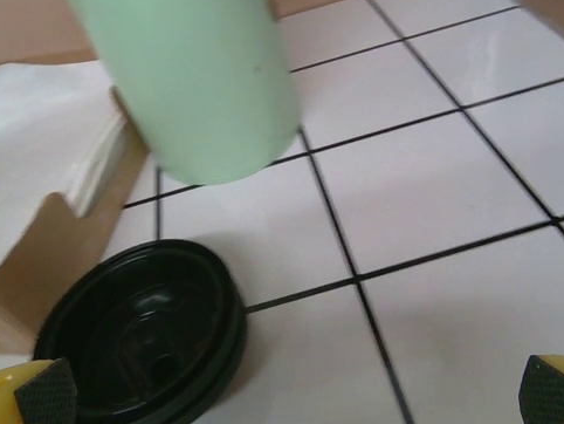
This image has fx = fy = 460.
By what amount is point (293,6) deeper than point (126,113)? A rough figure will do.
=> Point (293,6) sits deeper in the scene than point (126,113), by 163 millimetres.
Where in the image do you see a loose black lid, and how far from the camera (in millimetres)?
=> (143,337), 202 millimetres
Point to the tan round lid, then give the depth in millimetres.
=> This photo doesn't show any tan round lid.
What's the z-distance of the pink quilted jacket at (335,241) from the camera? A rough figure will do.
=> I can't find the pink quilted jacket in this picture.
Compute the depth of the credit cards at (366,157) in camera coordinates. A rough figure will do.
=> I can't see the credit cards here.
